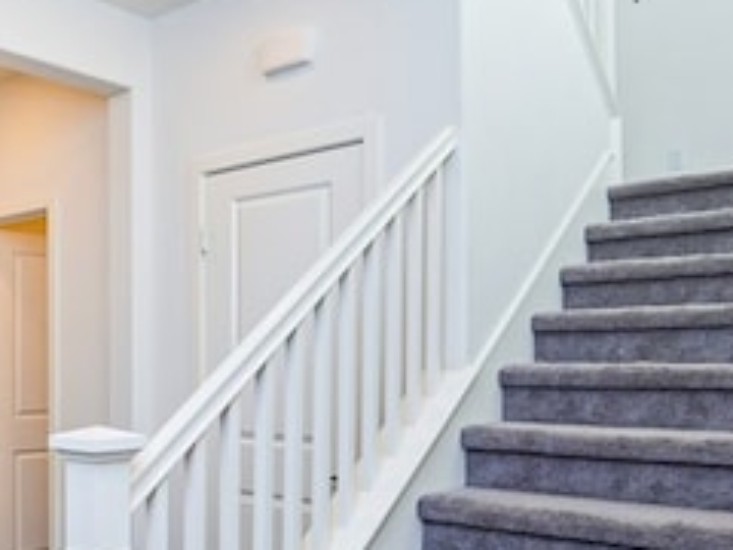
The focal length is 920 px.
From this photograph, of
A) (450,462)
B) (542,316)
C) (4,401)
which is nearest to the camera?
(450,462)

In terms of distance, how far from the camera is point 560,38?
386 centimetres

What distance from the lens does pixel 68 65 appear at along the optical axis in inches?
135

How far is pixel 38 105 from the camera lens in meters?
4.10

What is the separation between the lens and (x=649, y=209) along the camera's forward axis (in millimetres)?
4093

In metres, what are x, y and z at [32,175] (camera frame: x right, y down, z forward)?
(-1.56, -0.47, 4.14)

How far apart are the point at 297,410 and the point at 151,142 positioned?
193cm

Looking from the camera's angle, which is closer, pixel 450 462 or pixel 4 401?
pixel 450 462

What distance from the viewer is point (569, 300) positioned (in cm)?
366

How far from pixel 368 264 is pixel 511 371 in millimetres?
723

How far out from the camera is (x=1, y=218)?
14.0 ft

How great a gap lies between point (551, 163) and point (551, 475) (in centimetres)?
136

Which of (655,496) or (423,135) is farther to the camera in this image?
(423,135)

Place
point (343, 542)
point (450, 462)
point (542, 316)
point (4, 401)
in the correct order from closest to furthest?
1. point (343, 542)
2. point (450, 462)
3. point (542, 316)
4. point (4, 401)

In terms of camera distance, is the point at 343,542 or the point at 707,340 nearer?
the point at 343,542

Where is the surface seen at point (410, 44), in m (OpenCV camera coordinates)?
(0.11, -0.73, 3.18)

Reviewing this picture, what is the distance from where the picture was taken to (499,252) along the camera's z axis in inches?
130

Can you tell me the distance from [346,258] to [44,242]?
2.85 meters

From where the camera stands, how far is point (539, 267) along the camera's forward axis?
139 inches

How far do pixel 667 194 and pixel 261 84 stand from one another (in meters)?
1.67

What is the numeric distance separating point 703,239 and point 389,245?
139cm

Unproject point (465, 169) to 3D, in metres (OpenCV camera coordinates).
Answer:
(0.28, -0.32, 3.09)

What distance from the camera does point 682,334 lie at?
3.12m
